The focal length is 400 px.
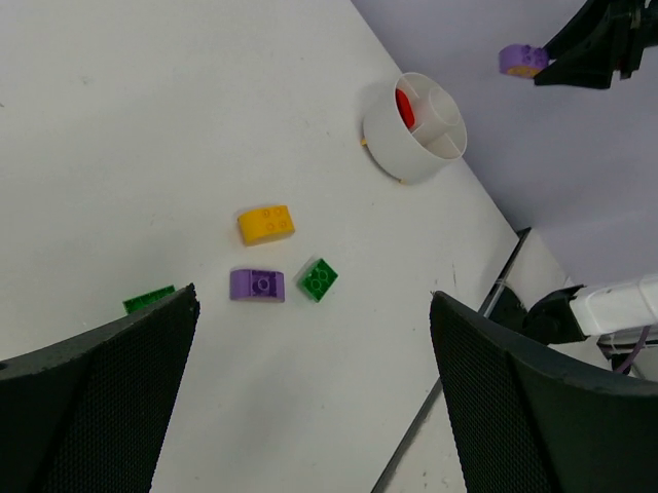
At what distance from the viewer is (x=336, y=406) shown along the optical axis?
464 mm

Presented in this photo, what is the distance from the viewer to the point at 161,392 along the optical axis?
119 millimetres

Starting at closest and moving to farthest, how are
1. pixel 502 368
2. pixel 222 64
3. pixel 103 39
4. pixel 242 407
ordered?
pixel 502 368
pixel 242 407
pixel 103 39
pixel 222 64

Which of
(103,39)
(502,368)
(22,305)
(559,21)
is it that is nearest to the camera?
(502,368)

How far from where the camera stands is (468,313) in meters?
0.117

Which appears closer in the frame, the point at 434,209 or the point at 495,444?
the point at 495,444

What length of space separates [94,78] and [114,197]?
5.50 inches

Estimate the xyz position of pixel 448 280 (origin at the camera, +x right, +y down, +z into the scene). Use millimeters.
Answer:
(193, 51, 639)

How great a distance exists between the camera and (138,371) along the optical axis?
4.10 inches

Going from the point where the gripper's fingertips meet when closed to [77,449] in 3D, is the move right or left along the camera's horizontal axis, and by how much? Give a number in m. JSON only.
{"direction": "left", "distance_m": 0.044}

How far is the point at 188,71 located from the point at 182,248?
0.233 m

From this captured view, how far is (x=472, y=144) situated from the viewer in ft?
2.619

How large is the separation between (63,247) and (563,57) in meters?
0.549

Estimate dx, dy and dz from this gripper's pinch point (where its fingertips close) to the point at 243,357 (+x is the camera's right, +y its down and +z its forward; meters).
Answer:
(-0.083, 0.097, 0.274)

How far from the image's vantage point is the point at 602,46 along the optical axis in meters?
0.409

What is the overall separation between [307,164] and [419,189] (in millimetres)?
216

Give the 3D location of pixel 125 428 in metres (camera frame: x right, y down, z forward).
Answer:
(-0.050, 0.044, 0.098)

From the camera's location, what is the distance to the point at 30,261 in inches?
13.67

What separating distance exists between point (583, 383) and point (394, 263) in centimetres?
52.1

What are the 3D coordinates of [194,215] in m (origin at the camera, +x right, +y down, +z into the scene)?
(-0.146, -0.037, 0.443)

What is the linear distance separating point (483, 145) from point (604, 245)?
0.981 ft

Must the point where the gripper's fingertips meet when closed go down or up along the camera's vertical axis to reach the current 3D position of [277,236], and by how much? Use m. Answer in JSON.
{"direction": "up", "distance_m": 0.032}

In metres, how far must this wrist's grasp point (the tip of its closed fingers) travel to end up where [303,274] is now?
0.345

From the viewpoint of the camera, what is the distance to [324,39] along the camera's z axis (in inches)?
26.07

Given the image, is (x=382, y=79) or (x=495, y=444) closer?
(x=495, y=444)

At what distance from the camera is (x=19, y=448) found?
0.065m

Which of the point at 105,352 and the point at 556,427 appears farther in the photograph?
the point at 105,352
